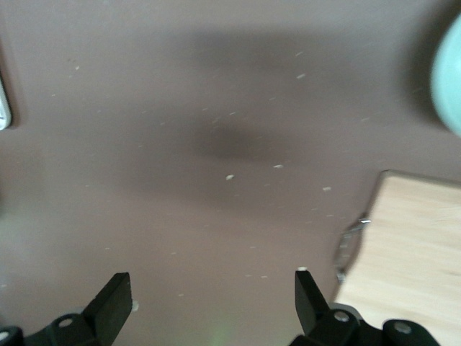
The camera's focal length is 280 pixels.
fingertips to the green bowl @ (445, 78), full move in tool frame pls
=> Expressed in the hand's own frame, the displacement to the green bowl is 19.1 centimetres right, 13.1 centimetres up and 8.2 centimetres forward.
